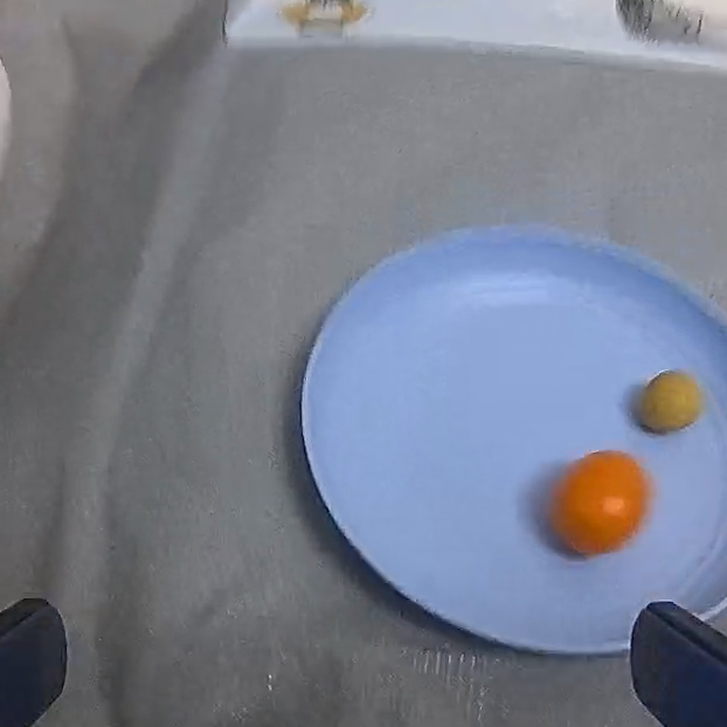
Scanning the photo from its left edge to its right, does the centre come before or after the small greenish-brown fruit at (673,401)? before
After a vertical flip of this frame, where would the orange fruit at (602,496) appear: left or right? right
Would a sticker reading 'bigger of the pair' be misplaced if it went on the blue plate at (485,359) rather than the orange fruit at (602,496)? no
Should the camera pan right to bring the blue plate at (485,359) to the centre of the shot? yes
